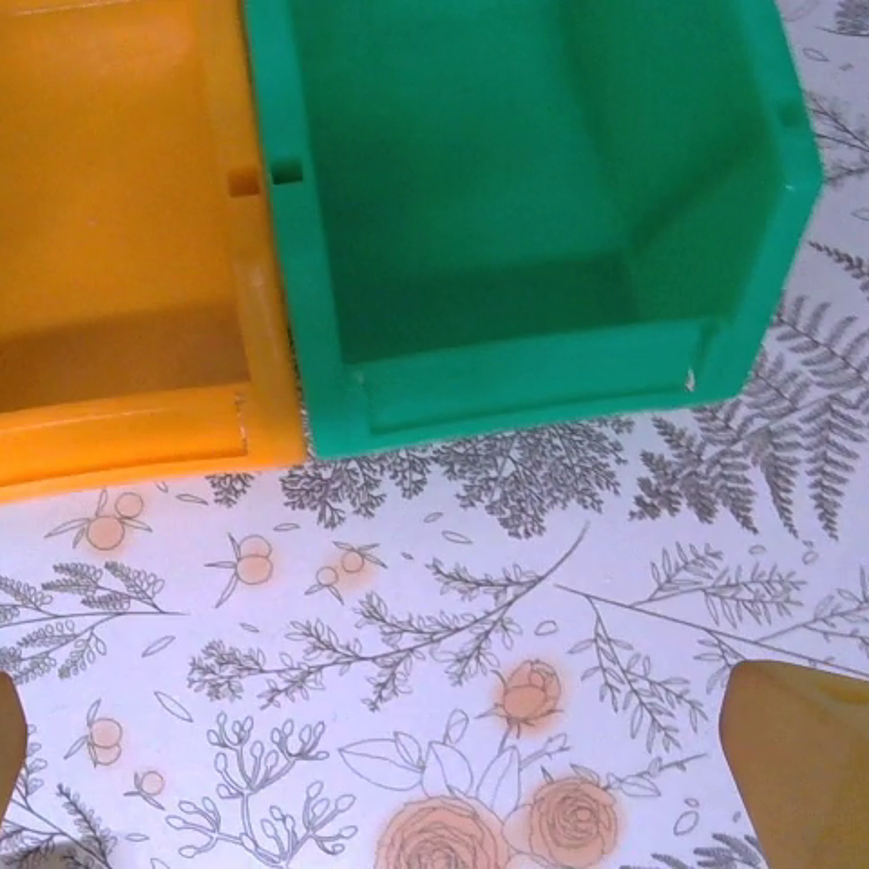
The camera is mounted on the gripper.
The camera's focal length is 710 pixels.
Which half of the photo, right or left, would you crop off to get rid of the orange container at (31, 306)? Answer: left
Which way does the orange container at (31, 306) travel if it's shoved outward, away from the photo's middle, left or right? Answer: left
